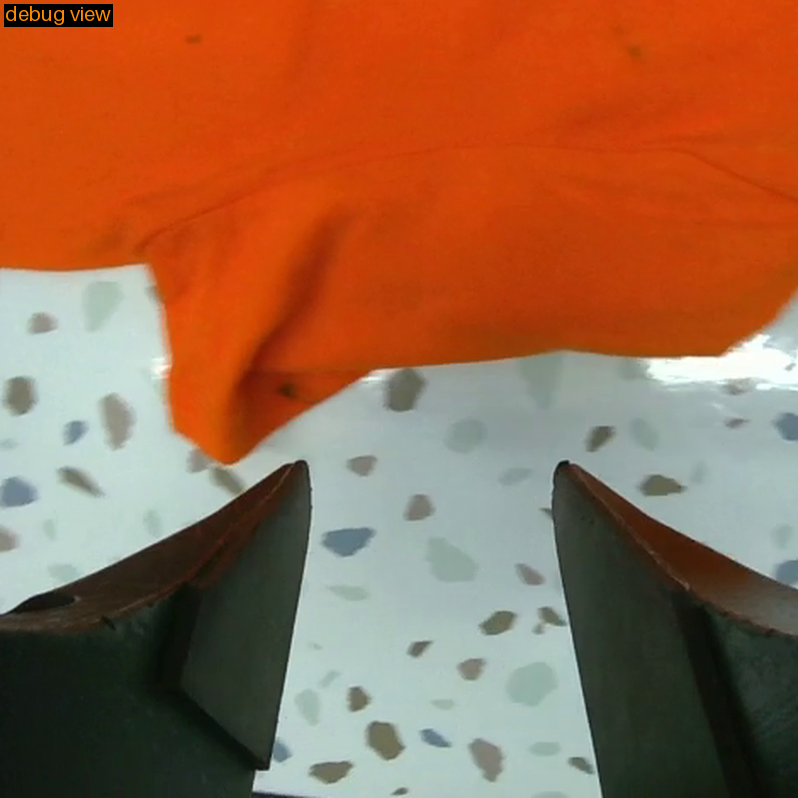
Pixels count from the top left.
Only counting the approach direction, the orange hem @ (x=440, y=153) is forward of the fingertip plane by 0.095 meters.
